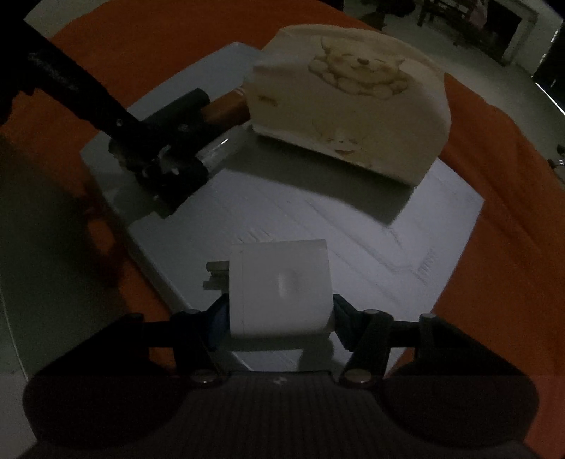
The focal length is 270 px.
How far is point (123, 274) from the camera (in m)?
0.184
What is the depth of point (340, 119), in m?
0.142
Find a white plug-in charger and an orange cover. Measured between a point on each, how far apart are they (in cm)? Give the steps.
White plug-in charger: pixel (279, 282), depth ≈ 13.0 cm
Orange cover: pixel (503, 295), depth ≈ 17.5 cm
Offset across the image ≈ 20.8 cm
Depth offset = 17.5 - 13.0 = 4.5 cm
Total distance = √(offset across the image² + depth offset²) = √(20.8² + 4.5²) = 21.3 cm
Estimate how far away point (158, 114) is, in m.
0.188
